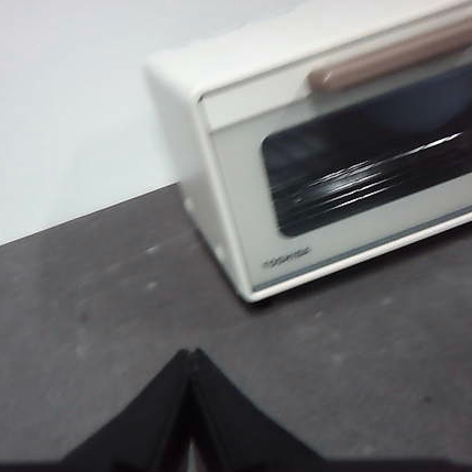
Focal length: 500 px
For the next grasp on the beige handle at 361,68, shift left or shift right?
Right.
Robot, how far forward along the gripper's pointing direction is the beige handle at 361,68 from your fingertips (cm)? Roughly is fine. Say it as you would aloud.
Twenty-two centimetres.
